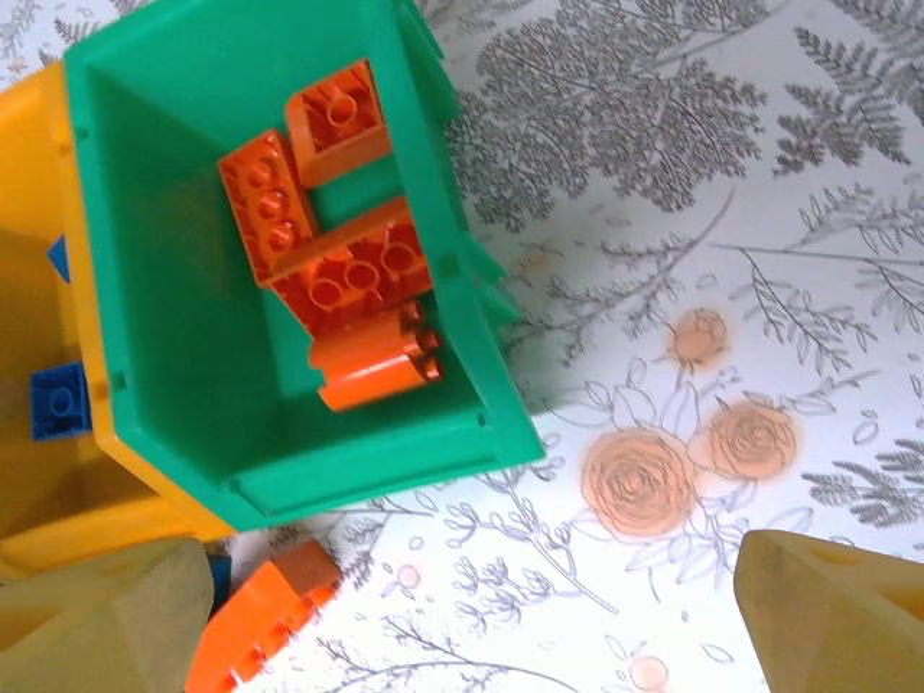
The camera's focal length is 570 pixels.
Which of the orange rectangular plastic lego brick seen at column 275, row 215 or the blue brick seen at column 55, row 389 leaves more empty space between itself and the top of the image? Answer: the blue brick
If every pixel's y is replaced by the image height minus y, which side of the blue brick seen at column 55, row 389 does the orange rectangular plastic lego brick seen at column 275, row 215 land on, right or left? Answer: right
After rotating the image 360 degrees, is the blue brick seen at column 55, row 389 on the left or right of the orange rectangular plastic lego brick seen at column 275, row 215? Answer: left
If you pan a magnifier upward starting at the photo's bottom edge, which of the orange rectangular plastic lego brick seen at column 275, row 215 or the blue brick seen at column 55, row 389 does it pass over first? Answer: the blue brick
